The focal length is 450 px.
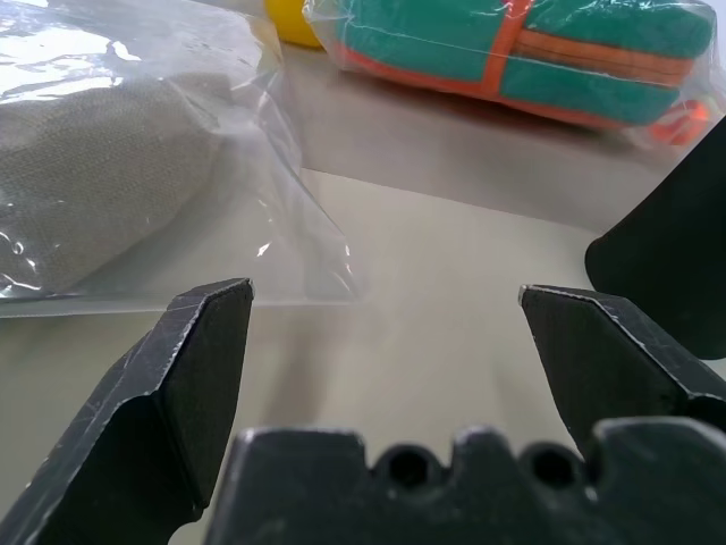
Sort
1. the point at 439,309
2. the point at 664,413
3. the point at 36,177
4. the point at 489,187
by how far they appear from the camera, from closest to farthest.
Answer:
1. the point at 664,413
2. the point at 36,177
3. the point at 439,309
4. the point at 489,187

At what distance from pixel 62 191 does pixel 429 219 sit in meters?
0.132

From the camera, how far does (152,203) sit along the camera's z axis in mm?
134

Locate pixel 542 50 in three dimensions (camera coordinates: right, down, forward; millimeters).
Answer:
(96, -114, 232)

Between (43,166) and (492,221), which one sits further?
(492,221)

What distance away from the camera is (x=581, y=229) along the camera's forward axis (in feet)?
0.712

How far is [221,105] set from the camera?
0.184m

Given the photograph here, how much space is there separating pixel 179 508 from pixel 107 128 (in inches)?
4.16

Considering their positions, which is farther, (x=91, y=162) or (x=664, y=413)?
(x=91, y=162)

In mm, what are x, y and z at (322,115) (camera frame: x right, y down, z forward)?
(-19, -82, 235)

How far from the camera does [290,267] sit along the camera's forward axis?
0.148 meters

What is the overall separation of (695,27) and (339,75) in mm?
187

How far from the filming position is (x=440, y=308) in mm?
155

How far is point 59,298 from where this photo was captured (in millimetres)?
109

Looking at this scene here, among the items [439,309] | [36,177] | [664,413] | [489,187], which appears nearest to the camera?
[664,413]

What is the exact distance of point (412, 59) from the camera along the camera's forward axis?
0.256 m

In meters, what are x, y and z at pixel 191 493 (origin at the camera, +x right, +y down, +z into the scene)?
(-0.025, 0.033, 0.065)

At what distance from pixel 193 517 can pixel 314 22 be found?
26.1cm

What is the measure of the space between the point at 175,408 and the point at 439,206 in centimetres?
16.2

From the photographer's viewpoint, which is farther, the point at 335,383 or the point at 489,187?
the point at 489,187

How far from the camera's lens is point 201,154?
0.504 feet

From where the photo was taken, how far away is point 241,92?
20.0 cm
